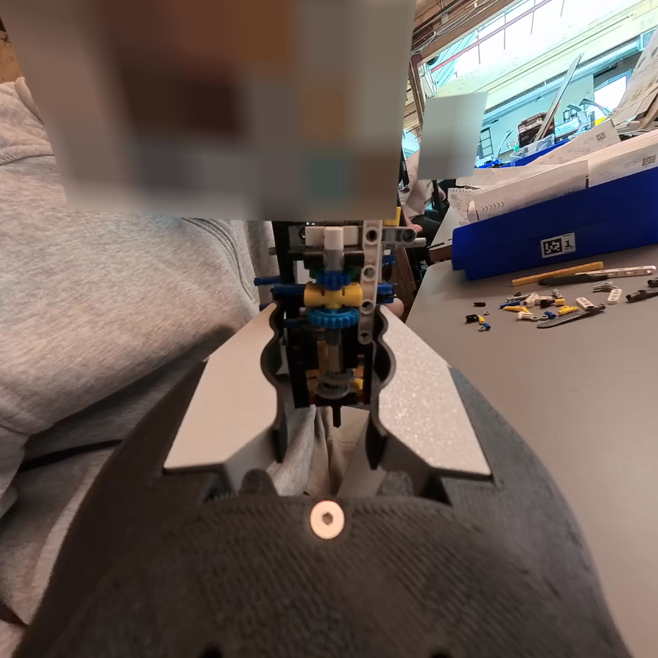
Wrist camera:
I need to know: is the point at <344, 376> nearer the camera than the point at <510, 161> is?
Yes
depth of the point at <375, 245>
Approximately 0.115 meters
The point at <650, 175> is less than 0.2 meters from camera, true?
No
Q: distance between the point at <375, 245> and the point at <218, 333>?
Approximately 0.168 meters
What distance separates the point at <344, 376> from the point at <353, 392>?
Approximately 0.014 meters
